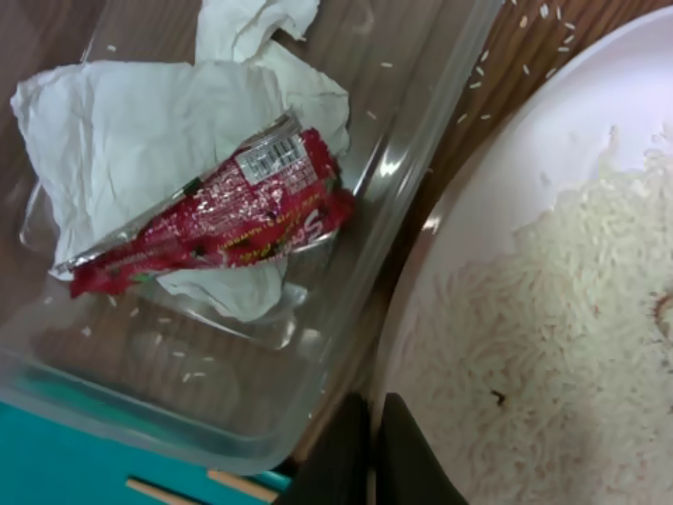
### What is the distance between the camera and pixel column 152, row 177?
9.0 inches

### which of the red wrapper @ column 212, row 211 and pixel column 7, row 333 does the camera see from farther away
pixel column 7, row 333

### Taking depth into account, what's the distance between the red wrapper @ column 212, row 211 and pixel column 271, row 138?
1.8 inches

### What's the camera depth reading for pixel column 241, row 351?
10.5 inches

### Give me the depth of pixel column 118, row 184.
9.0 inches

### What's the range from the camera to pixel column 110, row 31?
9.7 inches

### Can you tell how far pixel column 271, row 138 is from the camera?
9.0 inches

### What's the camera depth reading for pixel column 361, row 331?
10.4 inches

